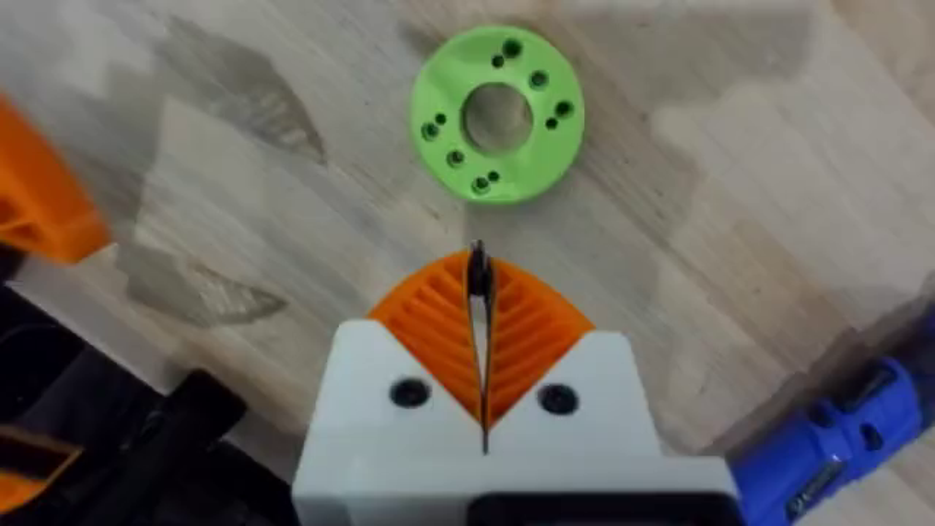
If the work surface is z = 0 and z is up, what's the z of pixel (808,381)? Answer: 0 mm
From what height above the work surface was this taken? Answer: 308 mm
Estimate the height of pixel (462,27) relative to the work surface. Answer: 0 mm
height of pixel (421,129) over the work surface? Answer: 17 mm
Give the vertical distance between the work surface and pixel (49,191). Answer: 172 mm
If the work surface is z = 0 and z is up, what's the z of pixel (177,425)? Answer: 29 mm
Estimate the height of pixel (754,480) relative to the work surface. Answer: 27 mm
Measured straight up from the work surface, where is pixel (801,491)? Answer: 31 mm
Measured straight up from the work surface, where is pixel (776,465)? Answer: 26 mm
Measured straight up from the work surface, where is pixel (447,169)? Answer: 19 mm
